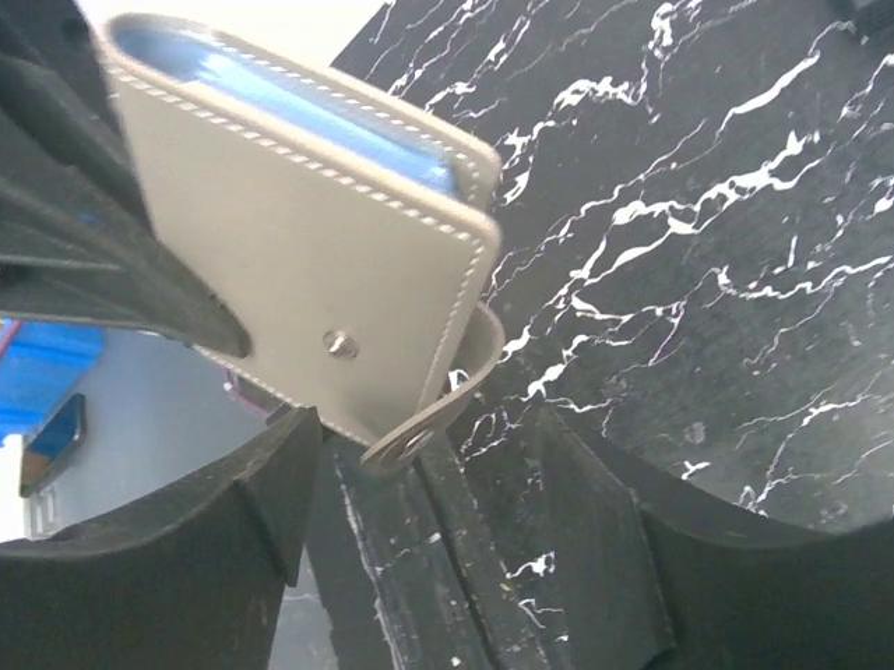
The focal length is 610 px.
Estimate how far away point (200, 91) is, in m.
0.100
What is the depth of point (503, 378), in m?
0.408
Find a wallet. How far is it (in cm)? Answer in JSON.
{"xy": [317, 189], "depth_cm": 10.6}
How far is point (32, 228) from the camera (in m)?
0.152
